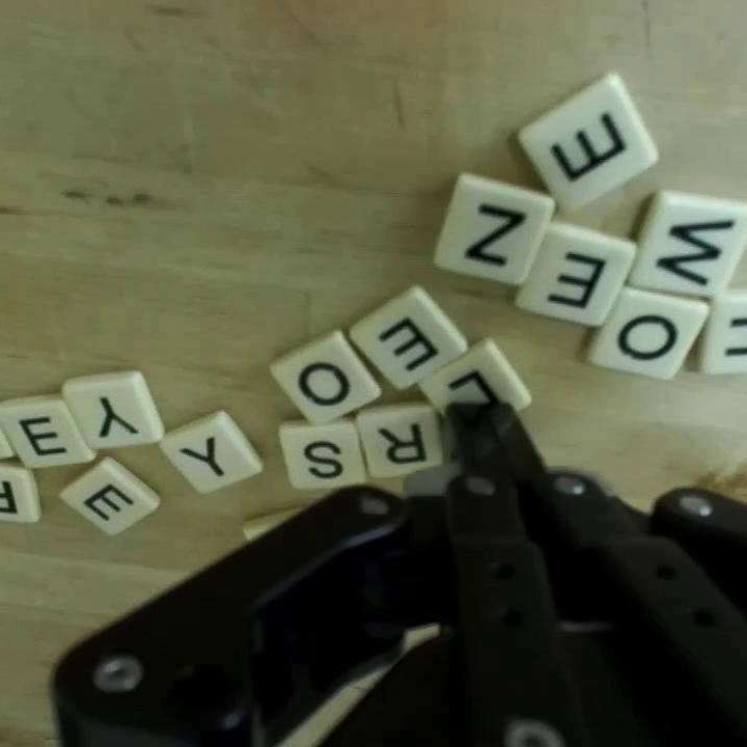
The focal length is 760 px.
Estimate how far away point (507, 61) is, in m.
0.132
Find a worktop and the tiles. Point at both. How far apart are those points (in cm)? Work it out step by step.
Worktop: pixel (84, 258), depth ≈ 15.9 cm
Tiles: pixel (326, 378), depth ≈ 16.7 cm
Offset across the image ≈ 5.6 cm
Depth offset = 16.7 − 15.9 = 0.8 cm
Total distance = √(offset across the image² + depth offset²) = √(5.6² + 0.8²) = 5.7 cm
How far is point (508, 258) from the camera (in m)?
0.148
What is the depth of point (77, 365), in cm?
17.5
